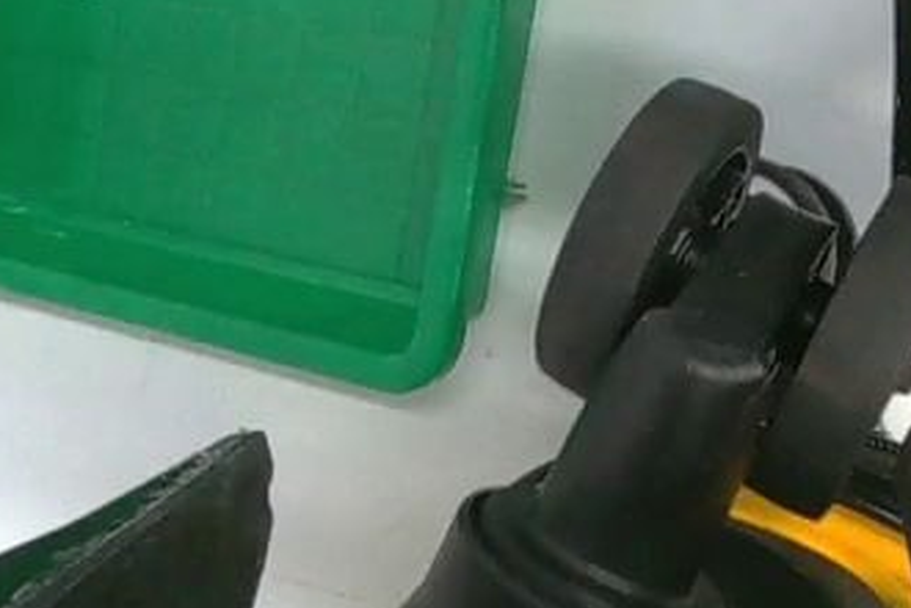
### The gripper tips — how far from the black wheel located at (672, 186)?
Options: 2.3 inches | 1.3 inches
1.3 inches

